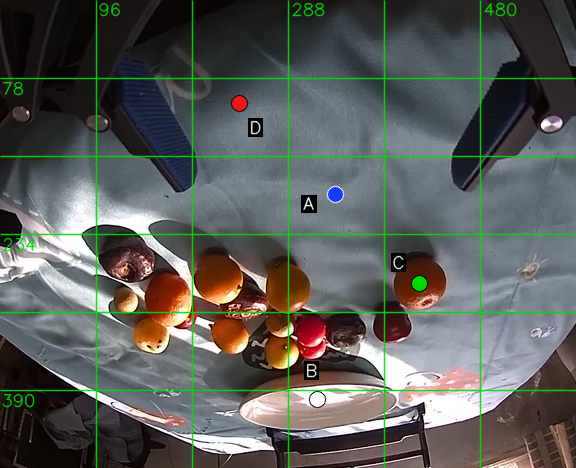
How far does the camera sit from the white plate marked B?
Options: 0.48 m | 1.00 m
0.48 m
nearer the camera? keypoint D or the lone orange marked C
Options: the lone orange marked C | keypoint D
keypoint D
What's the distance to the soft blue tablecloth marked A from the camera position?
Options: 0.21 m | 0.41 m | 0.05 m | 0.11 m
0.21 m
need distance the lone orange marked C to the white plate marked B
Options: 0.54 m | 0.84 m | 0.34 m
0.34 m
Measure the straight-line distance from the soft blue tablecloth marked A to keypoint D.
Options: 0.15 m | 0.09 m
0.09 m
